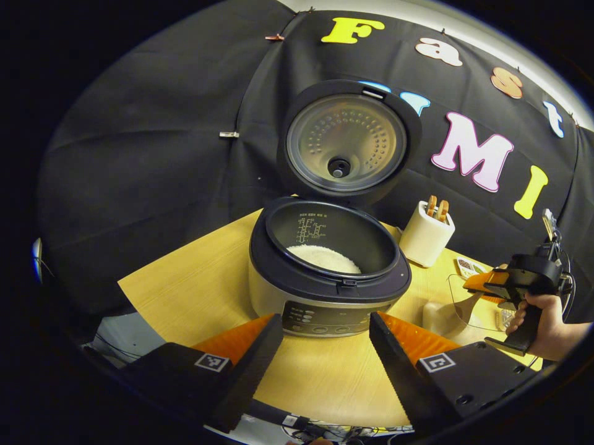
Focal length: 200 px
Distance from camera to the spot at x=237, y=279 minus distance to the rice cooker at x=327, y=290: what is it?
A: 0.096 m
B: 0.177 m
=> B
Distance from camera to the spot at x=201, y=135 minus distance to the spot at x=356, y=209: what is it?
A: 0.321 m
B: 0.103 m
C: 0.182 m
D: 0.058 m
=> A
Distance from camera to the spot at x=451, y=143 minus distance to the spot at x=346, y=303: what is it?
A: 0.368 m
B: 0.753 m
C: 0.179 m
=> A
